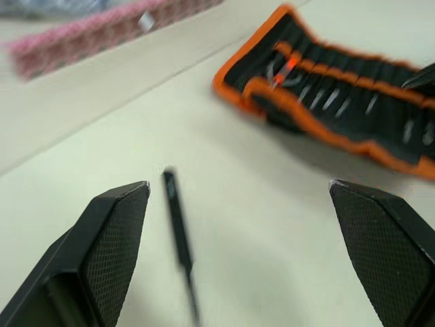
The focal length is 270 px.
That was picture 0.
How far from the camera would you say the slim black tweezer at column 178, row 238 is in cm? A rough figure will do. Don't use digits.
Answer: Seventeen centimetres
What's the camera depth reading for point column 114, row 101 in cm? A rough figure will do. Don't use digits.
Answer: Twenty-six centimetres
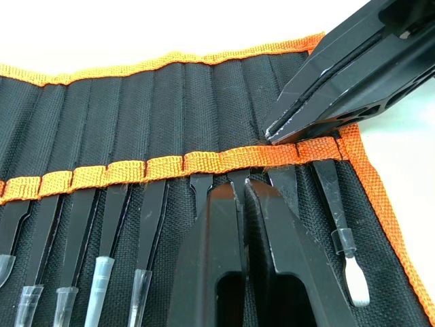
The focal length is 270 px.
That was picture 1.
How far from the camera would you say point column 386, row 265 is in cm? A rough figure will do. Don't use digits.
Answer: Nine centimetres
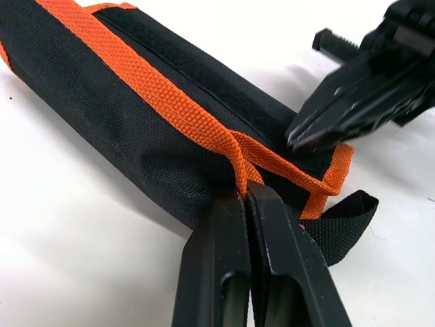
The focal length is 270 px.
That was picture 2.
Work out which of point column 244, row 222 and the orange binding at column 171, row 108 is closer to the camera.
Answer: Point column 244, row 222
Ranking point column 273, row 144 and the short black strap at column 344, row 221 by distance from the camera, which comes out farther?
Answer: Point column 273, row 144
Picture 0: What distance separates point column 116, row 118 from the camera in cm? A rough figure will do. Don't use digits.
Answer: Twenty-four centimetres
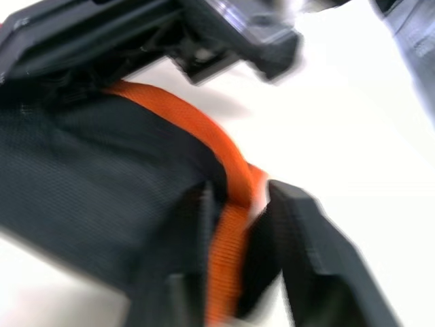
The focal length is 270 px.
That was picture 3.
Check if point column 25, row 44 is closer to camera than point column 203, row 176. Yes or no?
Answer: Yes
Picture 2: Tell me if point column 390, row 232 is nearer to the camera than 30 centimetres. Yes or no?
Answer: Yes
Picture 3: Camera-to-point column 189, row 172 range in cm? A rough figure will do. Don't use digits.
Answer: Eleven centimetres
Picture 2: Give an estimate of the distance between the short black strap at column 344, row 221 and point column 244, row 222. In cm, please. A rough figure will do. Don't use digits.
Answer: Six centimetres
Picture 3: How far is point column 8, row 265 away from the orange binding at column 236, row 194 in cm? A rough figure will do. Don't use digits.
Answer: Eight centimetres
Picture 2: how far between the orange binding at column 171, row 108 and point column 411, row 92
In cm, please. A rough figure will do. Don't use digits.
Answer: Eleven centimetres
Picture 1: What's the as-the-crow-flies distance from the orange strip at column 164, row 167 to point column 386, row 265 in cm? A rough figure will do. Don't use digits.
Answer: Nine centimetres
